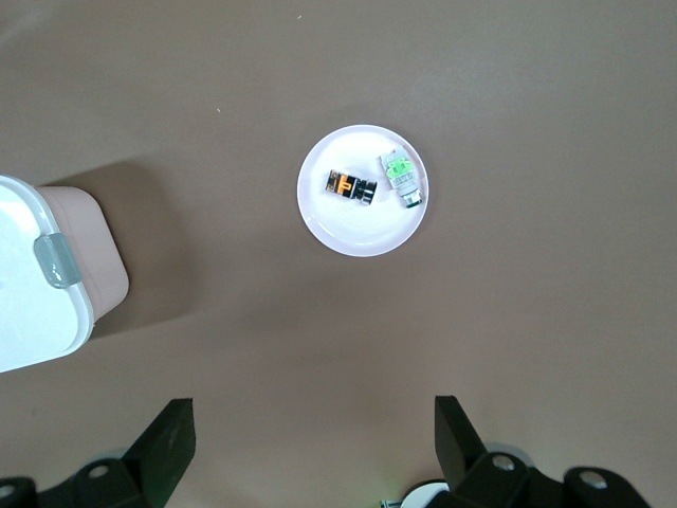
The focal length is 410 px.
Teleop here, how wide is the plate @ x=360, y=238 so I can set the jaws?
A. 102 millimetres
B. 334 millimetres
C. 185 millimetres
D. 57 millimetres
C

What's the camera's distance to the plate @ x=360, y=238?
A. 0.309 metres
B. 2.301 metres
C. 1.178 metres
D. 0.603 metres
D

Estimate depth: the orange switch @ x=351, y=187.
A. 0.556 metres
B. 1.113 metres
A

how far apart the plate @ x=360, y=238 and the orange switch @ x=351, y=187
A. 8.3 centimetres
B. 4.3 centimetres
A

